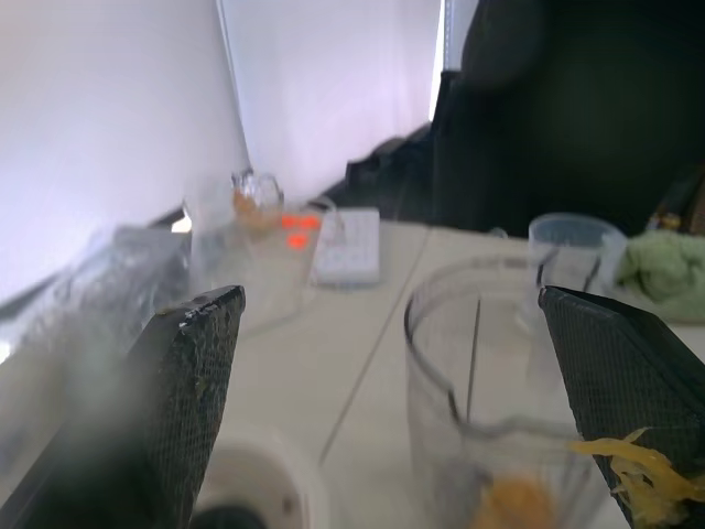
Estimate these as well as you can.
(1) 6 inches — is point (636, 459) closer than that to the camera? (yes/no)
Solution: yes
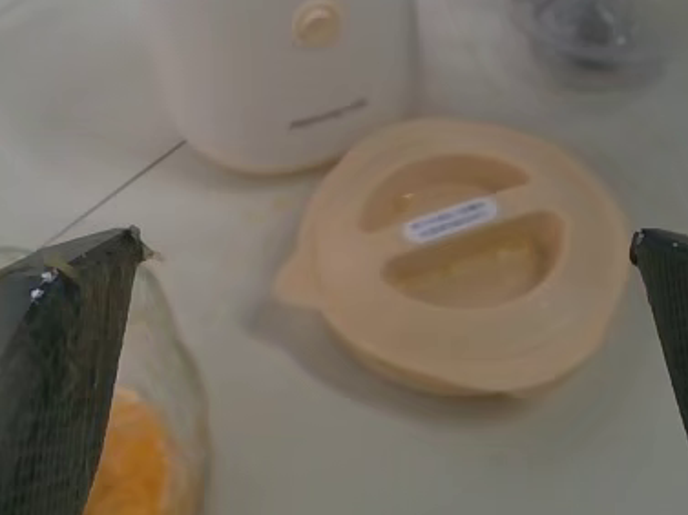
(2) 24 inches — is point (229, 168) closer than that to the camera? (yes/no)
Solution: yes
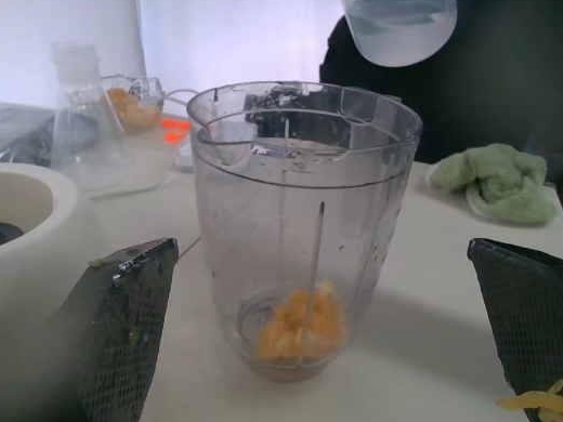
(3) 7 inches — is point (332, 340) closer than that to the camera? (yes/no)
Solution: no
